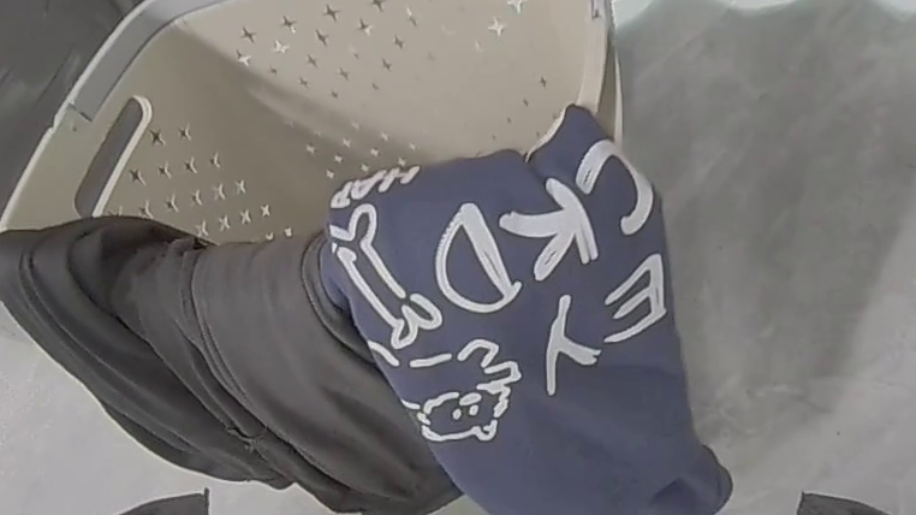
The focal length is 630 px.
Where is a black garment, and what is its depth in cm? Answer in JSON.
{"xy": [219, 353], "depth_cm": 27.7}
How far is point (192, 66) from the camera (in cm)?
49.0
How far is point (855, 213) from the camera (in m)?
0.553
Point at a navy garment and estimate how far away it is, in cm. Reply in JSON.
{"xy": [507, 288], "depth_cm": 21.0}
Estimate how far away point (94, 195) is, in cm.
41.2
